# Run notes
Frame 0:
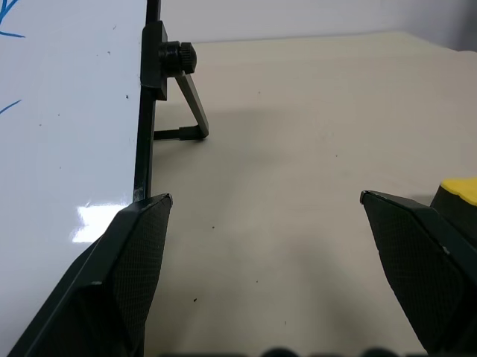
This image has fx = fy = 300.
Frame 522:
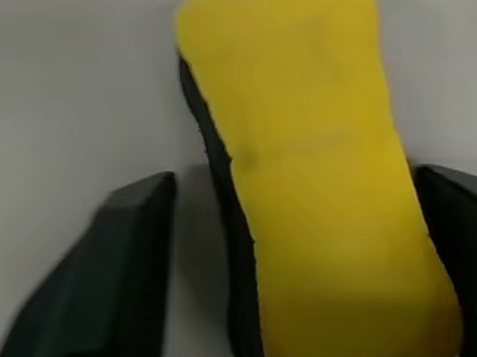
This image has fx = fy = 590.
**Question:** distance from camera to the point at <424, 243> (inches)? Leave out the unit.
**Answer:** 3.5

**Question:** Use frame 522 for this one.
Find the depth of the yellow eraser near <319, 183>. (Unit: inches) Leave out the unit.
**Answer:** 3.7

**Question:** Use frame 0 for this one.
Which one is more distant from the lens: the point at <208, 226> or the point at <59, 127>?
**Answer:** point at <208, 226>

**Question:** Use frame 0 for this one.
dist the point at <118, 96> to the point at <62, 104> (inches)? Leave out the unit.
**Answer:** 1.0

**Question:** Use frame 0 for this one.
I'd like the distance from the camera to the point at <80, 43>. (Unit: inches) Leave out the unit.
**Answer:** 5.5

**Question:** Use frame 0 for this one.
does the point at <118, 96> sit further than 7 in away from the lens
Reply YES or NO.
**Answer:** NO

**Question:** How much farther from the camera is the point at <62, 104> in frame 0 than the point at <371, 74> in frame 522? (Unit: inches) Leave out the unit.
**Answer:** 1.0

